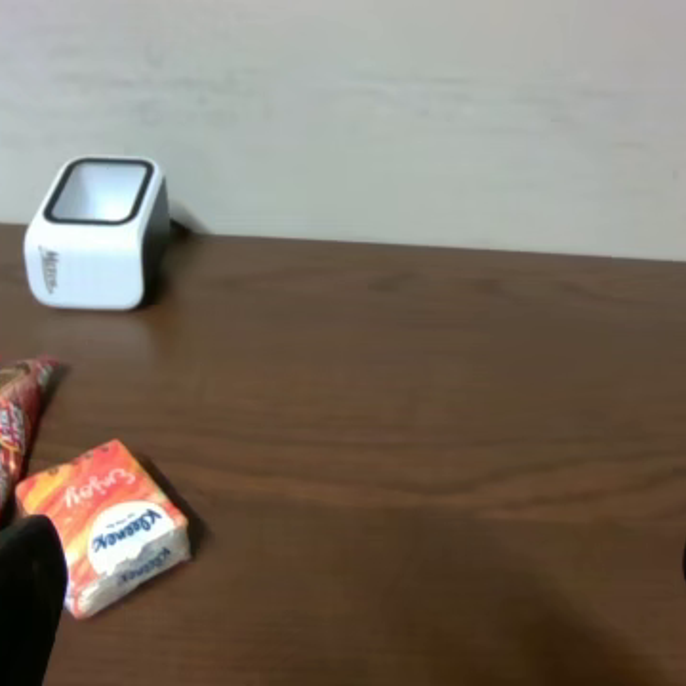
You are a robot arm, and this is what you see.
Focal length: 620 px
Which side of the orange pack at (101, 528) would you tap to send it toward the middle of the picture, left or right?
left
Say someone nudges the orange pack at (101, 528) straight away from the middle of the picture. Would it slide right or left?
left
In a top-to-bottom list of what's in the photo, would the orange pack at (101, 528) be placed ahead of the scanner at (96, 233)?
no
With y pointing up, when moving the mouse from the orange pack at (101, 528) to the scanner at (96, 233), is the vertical offset negative or positive?
positive
Which side border of the image, right or left, has less space between it and the scanner at (96, 233)?
left
Judged from the camera's view, is the sentence 'the scanner at (96, 233) is not on the gripper's left' true or false?
false
